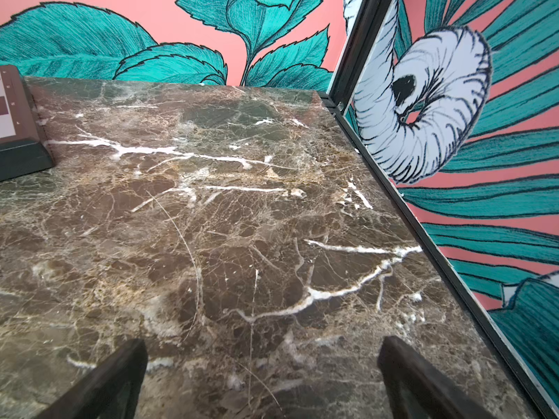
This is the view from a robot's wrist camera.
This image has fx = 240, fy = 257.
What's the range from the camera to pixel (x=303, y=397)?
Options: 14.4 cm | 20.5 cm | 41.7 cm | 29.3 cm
14.4 cm

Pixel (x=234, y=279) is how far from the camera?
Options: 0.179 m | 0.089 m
0.179 m

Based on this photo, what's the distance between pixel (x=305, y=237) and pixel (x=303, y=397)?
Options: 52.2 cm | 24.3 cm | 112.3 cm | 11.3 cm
11.3 cm

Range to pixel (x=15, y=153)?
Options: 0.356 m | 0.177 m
0.177 m

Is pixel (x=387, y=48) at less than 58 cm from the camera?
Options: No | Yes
Yes

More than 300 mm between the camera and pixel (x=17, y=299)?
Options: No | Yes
No

